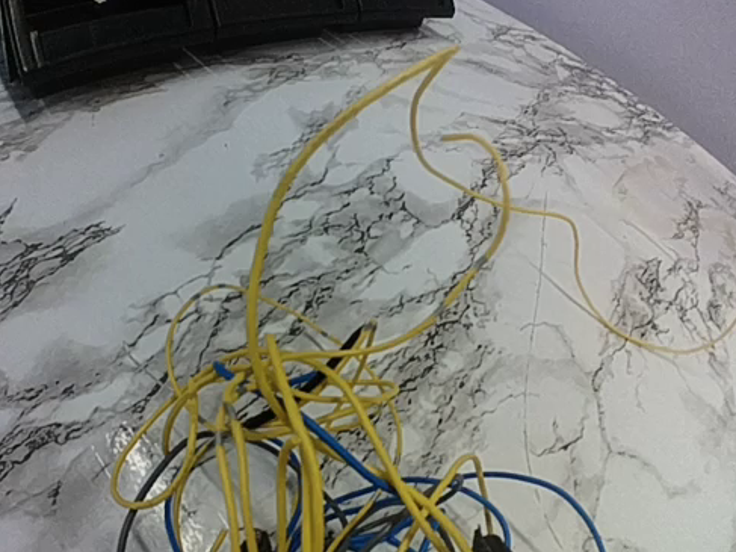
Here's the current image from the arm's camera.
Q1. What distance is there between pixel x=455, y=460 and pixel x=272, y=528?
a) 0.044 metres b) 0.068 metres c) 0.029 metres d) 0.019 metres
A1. b

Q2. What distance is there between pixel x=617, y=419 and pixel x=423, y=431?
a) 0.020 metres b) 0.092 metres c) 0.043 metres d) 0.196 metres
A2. b

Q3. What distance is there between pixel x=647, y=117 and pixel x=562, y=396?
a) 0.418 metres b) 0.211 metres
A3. a

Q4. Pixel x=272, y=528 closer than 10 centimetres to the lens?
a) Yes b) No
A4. b

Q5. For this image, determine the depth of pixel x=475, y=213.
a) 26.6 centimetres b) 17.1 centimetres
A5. a

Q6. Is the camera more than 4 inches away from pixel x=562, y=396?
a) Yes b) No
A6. a

